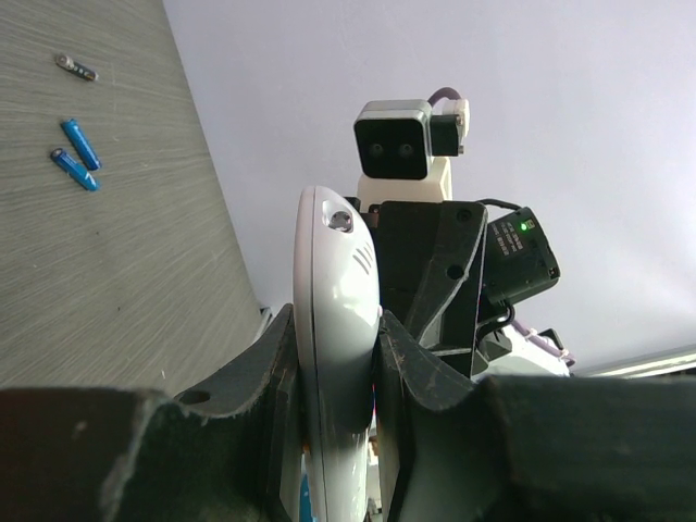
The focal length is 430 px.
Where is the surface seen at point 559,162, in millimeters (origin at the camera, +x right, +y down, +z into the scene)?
(369, -177, 743)

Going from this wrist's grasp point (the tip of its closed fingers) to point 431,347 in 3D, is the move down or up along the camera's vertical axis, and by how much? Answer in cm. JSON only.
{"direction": "down", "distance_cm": 2.4}

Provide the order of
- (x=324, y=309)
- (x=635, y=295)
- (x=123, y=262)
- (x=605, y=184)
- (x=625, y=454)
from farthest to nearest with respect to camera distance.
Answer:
(x=635, y=295) → (x=605, y=184) → (x=123, y=262) → (x=324, y=309) → (x=625, y=454)

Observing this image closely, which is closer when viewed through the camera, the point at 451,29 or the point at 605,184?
the point at 451,29

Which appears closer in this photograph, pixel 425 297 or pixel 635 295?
pixel 425 297

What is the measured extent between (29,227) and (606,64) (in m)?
0.819

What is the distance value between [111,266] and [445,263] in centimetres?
29.4

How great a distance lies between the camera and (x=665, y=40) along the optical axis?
687 mm

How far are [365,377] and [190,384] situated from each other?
0.404 meters

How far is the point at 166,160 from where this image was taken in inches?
20.70

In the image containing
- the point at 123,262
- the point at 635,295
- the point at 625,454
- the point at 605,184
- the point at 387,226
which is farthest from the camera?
the point at 635,295

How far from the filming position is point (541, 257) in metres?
0.286

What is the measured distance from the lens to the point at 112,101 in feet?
1.405

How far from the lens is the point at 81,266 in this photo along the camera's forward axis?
326 mm

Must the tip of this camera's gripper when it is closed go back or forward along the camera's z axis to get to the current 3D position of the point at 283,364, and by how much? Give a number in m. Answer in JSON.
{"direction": "back", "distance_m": 0.056}

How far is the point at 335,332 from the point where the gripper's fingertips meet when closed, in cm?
5.7

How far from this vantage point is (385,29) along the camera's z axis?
26.62 inches

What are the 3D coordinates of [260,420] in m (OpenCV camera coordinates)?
(-0.014, 0.024, 0.065)

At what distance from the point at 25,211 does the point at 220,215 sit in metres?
0.397

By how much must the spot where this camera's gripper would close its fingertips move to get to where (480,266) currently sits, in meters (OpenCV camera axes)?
(0.073, -0.016, 0.077)

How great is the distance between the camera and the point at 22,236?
0.276m

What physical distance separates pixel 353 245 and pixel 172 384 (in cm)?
38.3

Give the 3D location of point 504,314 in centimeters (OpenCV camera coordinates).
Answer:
(12.1, 4.0, 33.2)

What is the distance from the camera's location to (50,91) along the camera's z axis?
1.106 ft

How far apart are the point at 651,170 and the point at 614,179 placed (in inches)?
2.58

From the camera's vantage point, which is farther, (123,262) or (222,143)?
(222,143)

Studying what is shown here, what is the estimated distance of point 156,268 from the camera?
43.7cm
